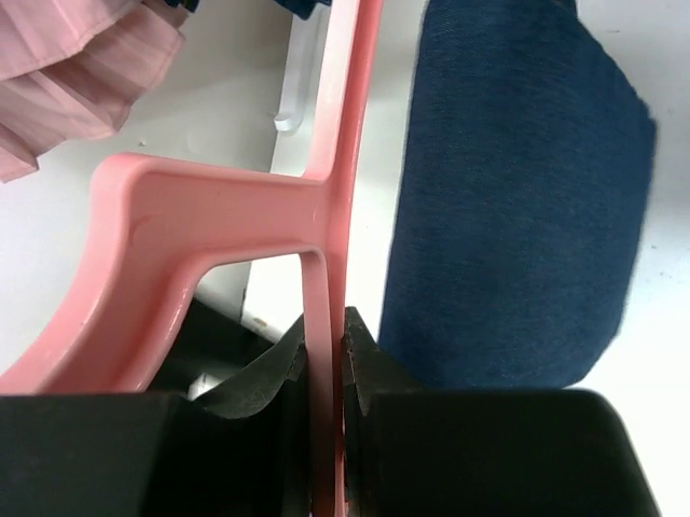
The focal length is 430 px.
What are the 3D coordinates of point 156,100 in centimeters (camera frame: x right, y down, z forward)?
(-23.2, -19.7, 51.6)

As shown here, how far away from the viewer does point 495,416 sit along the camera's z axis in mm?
33

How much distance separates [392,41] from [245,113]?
0.24m

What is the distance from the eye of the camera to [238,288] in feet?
2.25

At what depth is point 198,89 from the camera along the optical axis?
548mm

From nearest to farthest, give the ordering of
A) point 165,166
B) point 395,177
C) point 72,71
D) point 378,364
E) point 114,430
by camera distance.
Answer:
point 114,430
point 165,166
point 378,364
point 72,71
point 395,177

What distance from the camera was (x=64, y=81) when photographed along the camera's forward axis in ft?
0.99

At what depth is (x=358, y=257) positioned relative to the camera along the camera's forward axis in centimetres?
51.0

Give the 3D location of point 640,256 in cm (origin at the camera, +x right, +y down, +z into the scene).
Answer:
(22.8, -0.4, 32.7)

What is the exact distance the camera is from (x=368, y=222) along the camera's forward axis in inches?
19.74

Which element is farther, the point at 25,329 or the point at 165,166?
the point at 25,329

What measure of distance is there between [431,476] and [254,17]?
65.3 cm

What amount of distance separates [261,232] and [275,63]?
609 mm

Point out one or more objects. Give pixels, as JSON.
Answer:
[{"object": "bar", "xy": [335, 162]}, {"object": "trousers", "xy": [518, 215]}]

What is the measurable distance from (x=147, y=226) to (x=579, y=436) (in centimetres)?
5.8

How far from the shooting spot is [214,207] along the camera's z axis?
0.229ft

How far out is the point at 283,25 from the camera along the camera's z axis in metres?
0.60

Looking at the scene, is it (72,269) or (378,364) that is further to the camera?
(72,269)
